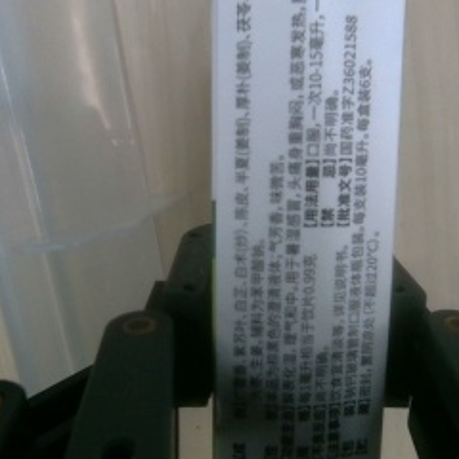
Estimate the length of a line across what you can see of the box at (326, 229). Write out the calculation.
True span ≈ 2.9 cm
Edge pixels: (215, 229), (393, 229)
Span in the image = 393 − 215 = 178 px
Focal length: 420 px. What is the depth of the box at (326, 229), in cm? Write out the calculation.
Distance from the camera = focal length × true span ÷ span in the image = 420 × 2.9 ÷ 178 = 6.8 cm
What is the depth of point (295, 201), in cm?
6.5
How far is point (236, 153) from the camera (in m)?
0.06
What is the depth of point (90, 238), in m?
0.17
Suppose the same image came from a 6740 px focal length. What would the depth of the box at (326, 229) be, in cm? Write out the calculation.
Distance from the camera = focal length × true span ÷ span in the image = 6740 × 2.9 ÷ 178 = 109.8 cm
